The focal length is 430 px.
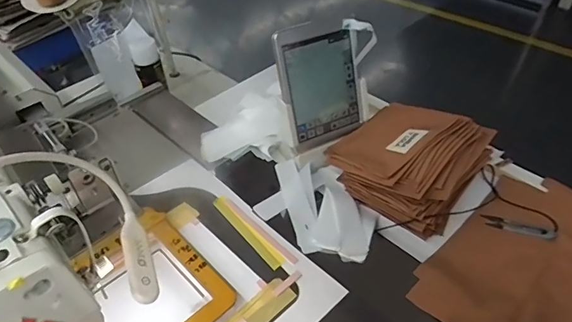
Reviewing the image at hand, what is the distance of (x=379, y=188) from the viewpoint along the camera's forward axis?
66.4cm

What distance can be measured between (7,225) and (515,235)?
0.662 m

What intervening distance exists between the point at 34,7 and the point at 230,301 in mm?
758

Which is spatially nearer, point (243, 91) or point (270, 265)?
point (270, 265)

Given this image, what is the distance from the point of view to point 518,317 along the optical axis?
0.555 metres

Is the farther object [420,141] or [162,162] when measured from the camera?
[162,162]

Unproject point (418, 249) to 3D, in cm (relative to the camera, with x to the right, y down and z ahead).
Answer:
(20.6, 13.9, 66.9)

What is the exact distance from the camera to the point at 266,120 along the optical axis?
2.765ft

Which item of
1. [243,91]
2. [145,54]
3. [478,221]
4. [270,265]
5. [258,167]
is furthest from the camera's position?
[145,54]

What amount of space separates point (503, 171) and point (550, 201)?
0.083 meters

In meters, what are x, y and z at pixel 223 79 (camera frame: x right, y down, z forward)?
(-0.174, -0.227, 1.193)

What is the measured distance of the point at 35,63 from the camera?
1.721m

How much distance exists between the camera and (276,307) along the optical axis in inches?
22.08

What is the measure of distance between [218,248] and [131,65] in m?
0.558

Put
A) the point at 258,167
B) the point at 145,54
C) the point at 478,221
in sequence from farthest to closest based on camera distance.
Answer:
the point at 145,54 → the point at 258,167 → the point at 478,221

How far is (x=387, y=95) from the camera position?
2857mm

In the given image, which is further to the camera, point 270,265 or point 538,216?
point 538,216

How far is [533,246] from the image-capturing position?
2.119ft

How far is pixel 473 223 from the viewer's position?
2.200 feet

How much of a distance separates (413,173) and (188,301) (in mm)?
373

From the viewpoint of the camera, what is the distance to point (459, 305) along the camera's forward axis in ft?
1.842

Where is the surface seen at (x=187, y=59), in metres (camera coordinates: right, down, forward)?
(-0.284, -0.291, 1.233)

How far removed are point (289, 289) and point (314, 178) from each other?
0.732 ft
